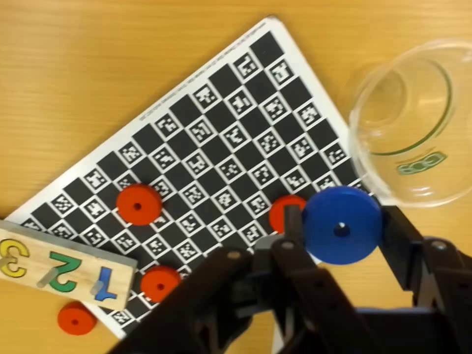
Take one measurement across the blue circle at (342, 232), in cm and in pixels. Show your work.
Physical size ≈ 3.7 cm
Edges: (342, 186), (342, 264)
Apparent size = 264 − 186 = 78 px
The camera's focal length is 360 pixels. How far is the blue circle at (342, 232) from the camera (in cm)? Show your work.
Distance = focal length × physical size / apparent size = 360 × 3.7 / 78 = 17.1 cm
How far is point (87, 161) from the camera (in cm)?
30.4
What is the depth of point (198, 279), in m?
0.106
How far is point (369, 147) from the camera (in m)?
0.315
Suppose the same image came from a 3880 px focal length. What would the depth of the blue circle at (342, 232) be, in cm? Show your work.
Distance = focal length × physical size / apparent size = 3880 × 3.7 / 78 = 184.1 cm
